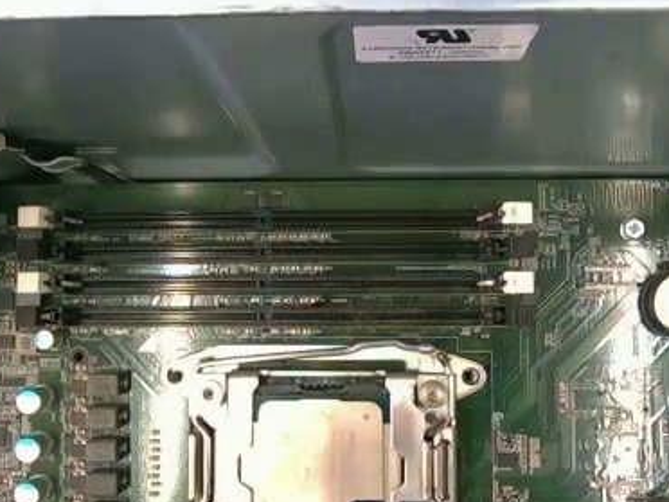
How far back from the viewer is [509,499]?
0.221 meters

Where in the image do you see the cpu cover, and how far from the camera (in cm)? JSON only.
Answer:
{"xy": [319, 465], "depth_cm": 21.7}

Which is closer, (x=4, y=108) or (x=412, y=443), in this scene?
(x=4, y=108)

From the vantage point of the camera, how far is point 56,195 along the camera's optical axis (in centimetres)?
23.5

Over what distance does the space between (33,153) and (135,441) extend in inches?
3.71

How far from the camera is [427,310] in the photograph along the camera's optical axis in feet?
0.739

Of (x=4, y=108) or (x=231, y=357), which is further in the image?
(x=231, y=357)

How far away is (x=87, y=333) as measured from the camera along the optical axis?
23.1cm

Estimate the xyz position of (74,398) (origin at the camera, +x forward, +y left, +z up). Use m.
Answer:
(0.229, 0.083, -0.047)

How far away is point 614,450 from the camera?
0.220 metres

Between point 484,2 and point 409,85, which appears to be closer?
point 484,2

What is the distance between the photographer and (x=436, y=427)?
218 mm

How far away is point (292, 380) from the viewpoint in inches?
8.81

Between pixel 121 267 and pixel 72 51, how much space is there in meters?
0.110

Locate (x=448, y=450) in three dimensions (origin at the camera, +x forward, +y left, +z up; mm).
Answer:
(217, -35, -61)

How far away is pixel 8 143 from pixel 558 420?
0.598ft

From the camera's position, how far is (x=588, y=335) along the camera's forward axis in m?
0.224

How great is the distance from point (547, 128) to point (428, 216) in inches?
2.34
